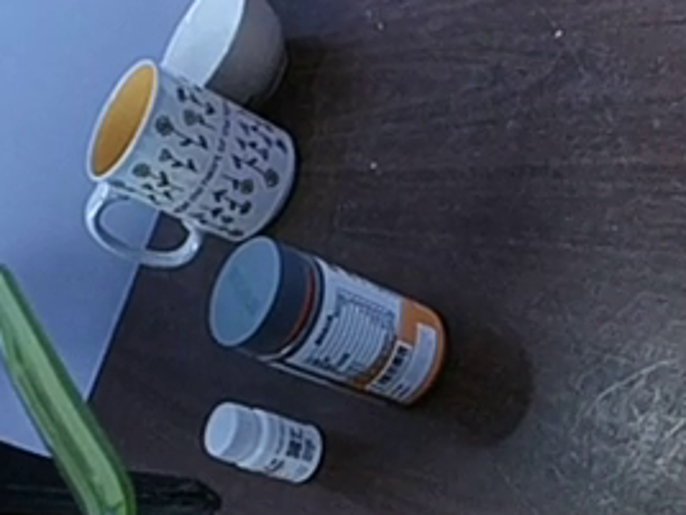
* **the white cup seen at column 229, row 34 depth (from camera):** 62.6 cm
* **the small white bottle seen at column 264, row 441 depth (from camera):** 44.7 cm
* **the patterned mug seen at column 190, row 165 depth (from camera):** 54.0 cm
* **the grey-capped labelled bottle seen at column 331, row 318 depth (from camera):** 37.9 cm
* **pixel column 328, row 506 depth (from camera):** 44.7 cm
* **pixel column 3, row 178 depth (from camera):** 71.4 cm
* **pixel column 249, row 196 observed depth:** 57.0 cm
